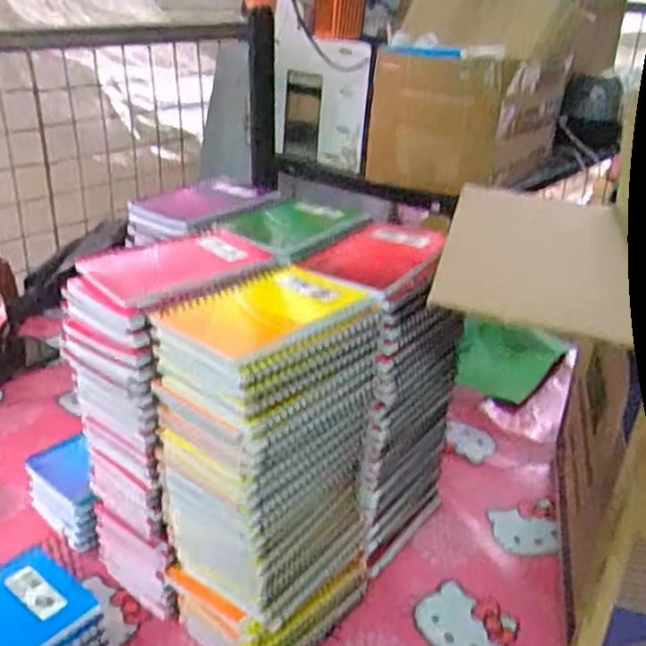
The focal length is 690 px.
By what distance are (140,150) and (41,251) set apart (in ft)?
1.067

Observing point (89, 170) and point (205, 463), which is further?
point (89, 170)

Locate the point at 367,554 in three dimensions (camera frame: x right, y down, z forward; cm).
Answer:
(4.0, 20.6, 61.3)

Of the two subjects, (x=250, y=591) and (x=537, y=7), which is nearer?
(x=250, y=591)

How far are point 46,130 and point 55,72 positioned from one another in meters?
0.246

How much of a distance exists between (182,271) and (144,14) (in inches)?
50.75

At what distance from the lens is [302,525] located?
1.635 feet

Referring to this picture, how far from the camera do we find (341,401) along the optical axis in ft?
1.573

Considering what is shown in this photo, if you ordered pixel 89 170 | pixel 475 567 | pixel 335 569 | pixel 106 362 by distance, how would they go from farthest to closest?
pixel 89 170 > pixel 475 567 > pixel 335 569 > pixel 106 362

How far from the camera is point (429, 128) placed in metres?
1.127

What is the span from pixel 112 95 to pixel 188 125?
16.0cm

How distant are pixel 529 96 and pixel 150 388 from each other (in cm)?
88.7

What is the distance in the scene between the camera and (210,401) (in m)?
0.428

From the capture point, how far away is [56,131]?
1.083 meters

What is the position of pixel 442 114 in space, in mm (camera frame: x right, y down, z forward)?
(192, -335, 1101)

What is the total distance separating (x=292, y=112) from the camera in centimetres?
131.4

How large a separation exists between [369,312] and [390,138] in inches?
30.92

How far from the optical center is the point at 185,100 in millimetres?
1357

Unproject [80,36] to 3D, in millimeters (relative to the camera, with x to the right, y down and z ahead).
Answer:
(-399, -472, 1131)

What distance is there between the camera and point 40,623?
45.8cm

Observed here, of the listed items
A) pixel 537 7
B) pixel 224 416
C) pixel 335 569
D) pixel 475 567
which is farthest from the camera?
pixel 537 7

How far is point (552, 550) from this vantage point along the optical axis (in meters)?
0.657

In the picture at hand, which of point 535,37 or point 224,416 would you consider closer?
point 224,416
